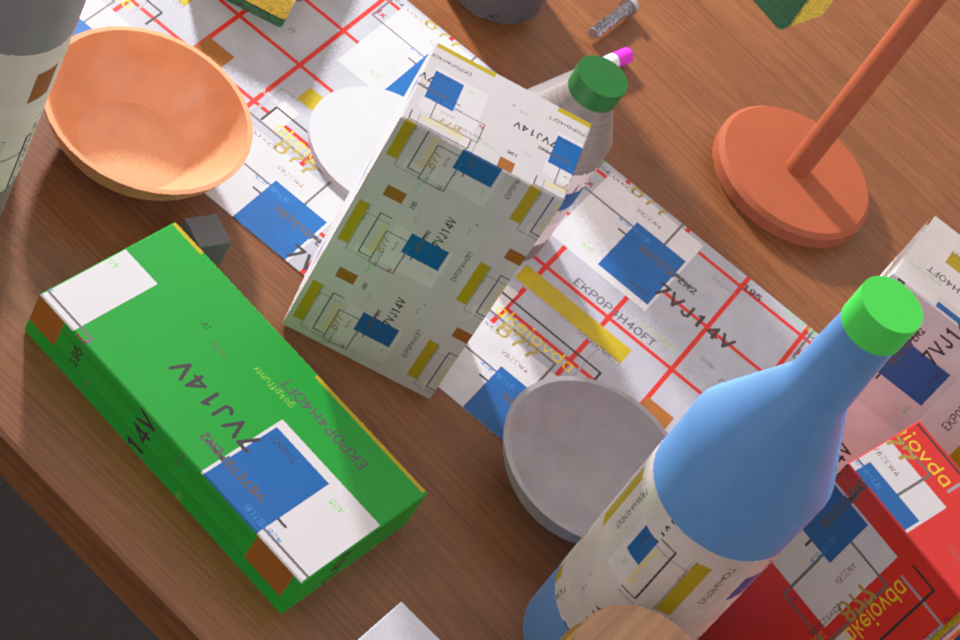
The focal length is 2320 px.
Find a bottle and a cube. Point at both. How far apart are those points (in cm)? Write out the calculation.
Bottle: pixel (729, 480), depth ≈ 103.4 cm
Cube: pixel (208, 236), depth ≈ 122.9 cm
Gap in the image plane ≈ 28.1 cm
Depth gap = 122.9 - 103.4 = 19.5 cm
Distance = sqrt(gap in the image plane^2 + depth gap^2) = sqrt(28.1^2 + 19.5^2) = 34.2 cm
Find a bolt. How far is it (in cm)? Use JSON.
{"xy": [614, 18], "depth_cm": 149.0}
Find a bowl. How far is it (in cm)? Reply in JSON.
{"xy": [575, 449], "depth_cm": 126.4}
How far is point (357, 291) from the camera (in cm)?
120.6
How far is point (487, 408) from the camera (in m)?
1.262
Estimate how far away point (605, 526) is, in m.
1.115
